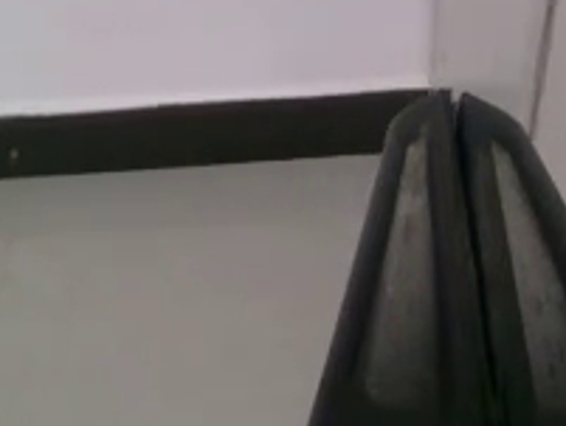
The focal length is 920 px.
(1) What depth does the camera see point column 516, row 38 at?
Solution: 46.2 centimetres
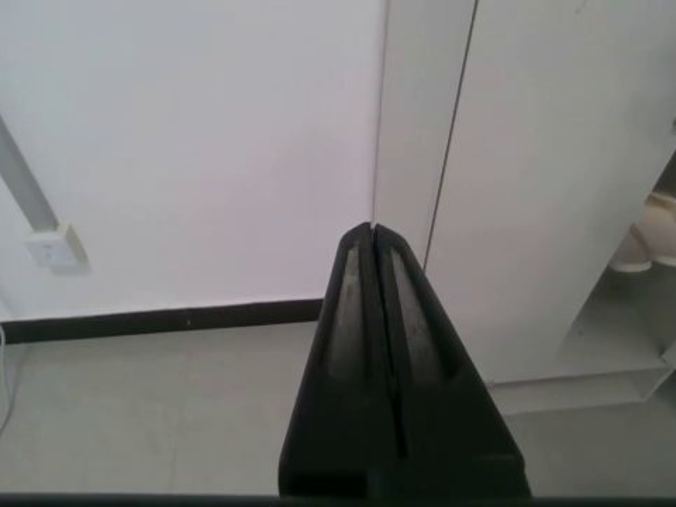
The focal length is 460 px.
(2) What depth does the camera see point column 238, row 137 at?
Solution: 65.9 centimetres
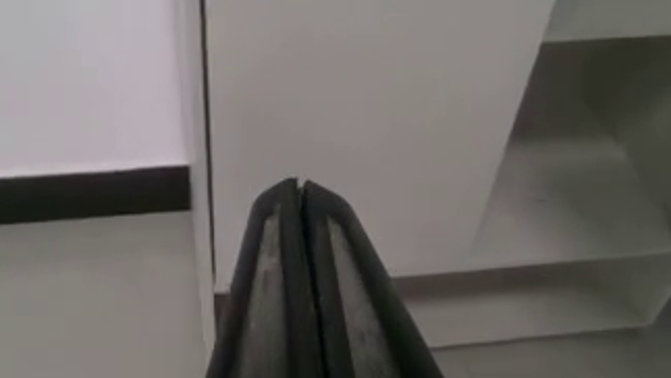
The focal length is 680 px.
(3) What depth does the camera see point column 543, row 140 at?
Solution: 76.0 centimetres
